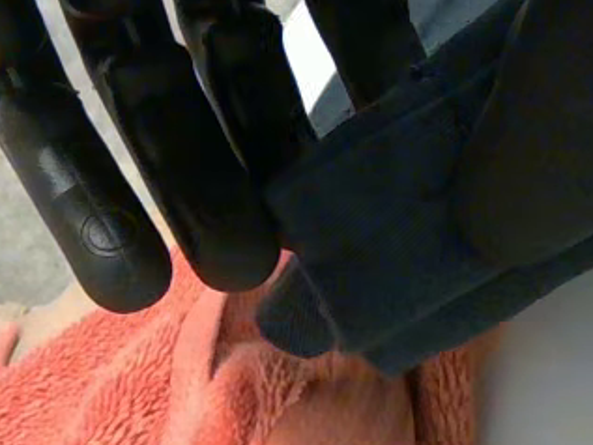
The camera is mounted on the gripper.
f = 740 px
Report the depth value at the spot at (287, 401). Answer: around 15.9 cm
How distant is the spot at (109, 333) from the spot at (571, 393)? Answer: around 12.3 cm
If I drew a straight line from the spot at (472, 430) to the spot at (287, 401), how long would it be? Answer: around 4.4 cm
The spot at (492, 410) and the spot at (277, 384): distance? Answer: around 5.3 cm
So how far away from us is the spot at (492, 410) in this picture? Answer: around 17.2 cm
Estimate the distance between the camera and the spot at (277, 384). Answer: around 16.1 cm
Depth reading at the spot at (571, 393)? Answer: around 15.8 cm
Relative to the camera, is the spot at (109, 333) farther off than the spot at (472, 430)? Write 1 for yes and 0 for no. Answer: 1
